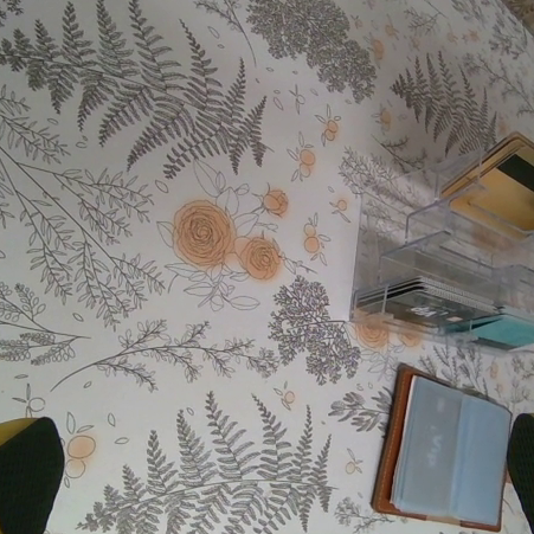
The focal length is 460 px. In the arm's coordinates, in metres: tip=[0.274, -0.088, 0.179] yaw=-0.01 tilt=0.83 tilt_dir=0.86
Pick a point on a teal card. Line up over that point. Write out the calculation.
Teal card: pixel (510, 329)
Spot straight below the gripper: (89, 380)
Error right in the picture ≈ 0.307 m
Error up in the picture ≈ 0.023 m
Picture right, in the arm's axes = (cos(yaw), sin(yaw)) = (cos(-0.01), sin(-0.01)) = (1.000, -0.010)
Picture up, in the arm's axes = (-sin(yaw), cos(yaw)) = (0.010, 1.000)
Move = error right × picture right + error up × picture up = 0.307 × (1.000, -0.010) + 0.023 × (0.010, 1.000) = (0.307, 0.020) m
Target = tip + move = (0.274, -0.088) + (0.307, 0.020) = (0.581, -0.068) m
Length of the move = √(0.307² + 0.020²) = 0.308 m
Lined up before moving (within 0.02 m)? 0.308 ≥ 0.02, so no
